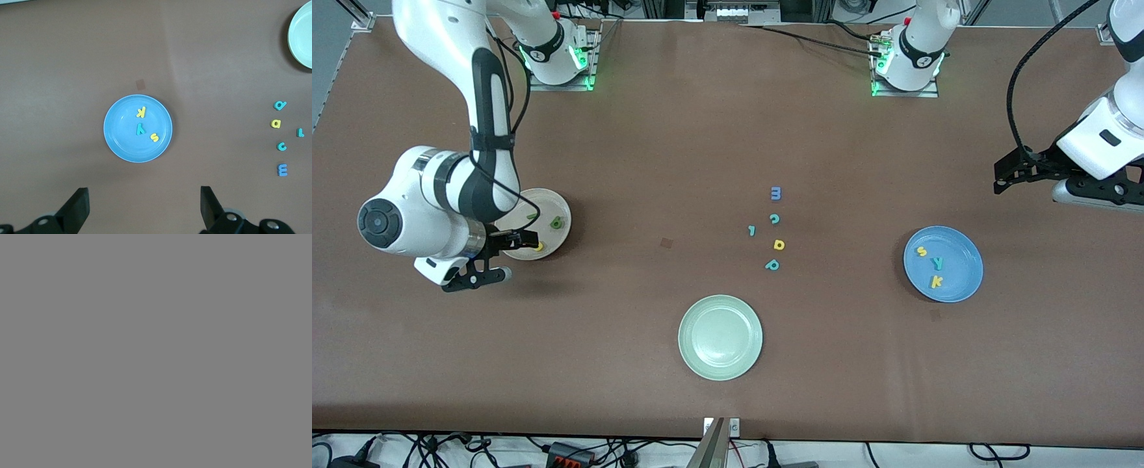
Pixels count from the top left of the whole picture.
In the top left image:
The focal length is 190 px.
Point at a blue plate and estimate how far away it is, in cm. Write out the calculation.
Pixel: (117, 141)
Endpoints: (103, 128), (173, 128)
Size in the image = 173 - 103 = 70 px
Actual size: about 20.0 cm
Distance = focal length * actual size / size in the image = 190 * 20.0 / 70 = 54.3 cm
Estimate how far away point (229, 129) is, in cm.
56.6
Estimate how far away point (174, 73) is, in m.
0.555
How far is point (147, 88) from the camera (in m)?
0.559
